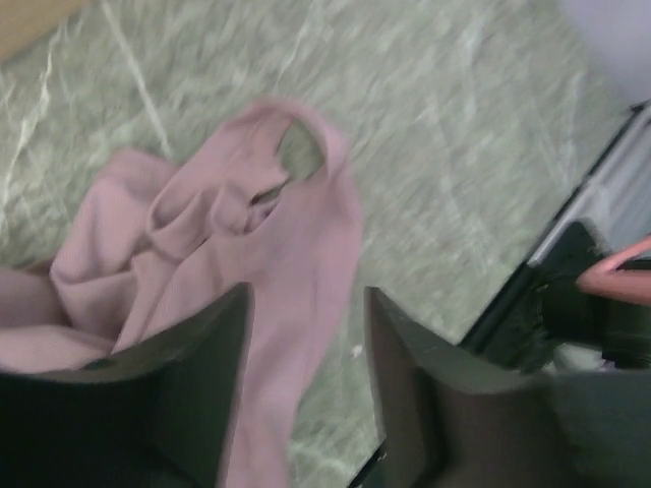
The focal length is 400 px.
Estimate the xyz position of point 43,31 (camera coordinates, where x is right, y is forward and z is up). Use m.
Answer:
(-0.182, 0.255, 0.139)

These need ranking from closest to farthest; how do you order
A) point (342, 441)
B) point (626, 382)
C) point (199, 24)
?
point (626, 382) → point (199, 24) → point (342, 441)

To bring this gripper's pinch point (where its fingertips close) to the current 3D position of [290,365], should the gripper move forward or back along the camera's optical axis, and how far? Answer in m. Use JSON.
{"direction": "forward", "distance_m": 0.156}

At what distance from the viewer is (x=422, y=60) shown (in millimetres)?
362

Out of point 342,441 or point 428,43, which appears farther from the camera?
point 428,43

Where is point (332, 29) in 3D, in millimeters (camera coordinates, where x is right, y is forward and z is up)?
(7, 331, 181)

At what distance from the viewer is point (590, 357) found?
1.351 feet

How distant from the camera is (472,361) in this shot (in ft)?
0.26

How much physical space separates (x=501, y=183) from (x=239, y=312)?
342 mm

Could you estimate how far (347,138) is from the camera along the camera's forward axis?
331 millimetres

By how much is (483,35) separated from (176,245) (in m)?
0.35

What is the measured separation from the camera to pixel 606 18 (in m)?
0.43

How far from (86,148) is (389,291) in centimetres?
25.0

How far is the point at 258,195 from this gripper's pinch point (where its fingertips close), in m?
0.17

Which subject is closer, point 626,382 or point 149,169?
point 626,382

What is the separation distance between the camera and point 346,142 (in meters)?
0.33

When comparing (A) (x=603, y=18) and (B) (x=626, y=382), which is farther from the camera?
(A) (x=603, y=18)

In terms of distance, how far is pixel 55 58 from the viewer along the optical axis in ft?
0.85

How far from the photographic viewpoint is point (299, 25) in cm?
32.1

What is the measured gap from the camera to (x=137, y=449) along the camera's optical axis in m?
0.06

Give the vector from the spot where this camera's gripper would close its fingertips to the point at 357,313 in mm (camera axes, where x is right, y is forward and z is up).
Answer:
(33, 180, -38)

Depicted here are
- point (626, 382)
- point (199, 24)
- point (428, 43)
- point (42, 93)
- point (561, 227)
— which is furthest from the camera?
point (561, 227)

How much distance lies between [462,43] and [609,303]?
0.874 ft

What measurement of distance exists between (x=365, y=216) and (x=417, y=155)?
0.08m

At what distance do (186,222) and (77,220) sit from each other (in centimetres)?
6.9

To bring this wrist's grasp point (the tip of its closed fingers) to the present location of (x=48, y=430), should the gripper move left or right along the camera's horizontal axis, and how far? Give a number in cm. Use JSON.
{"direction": "left", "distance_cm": 2.6}

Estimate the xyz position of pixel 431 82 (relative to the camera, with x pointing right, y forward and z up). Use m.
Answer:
(0.099, 0.365, 0.151)
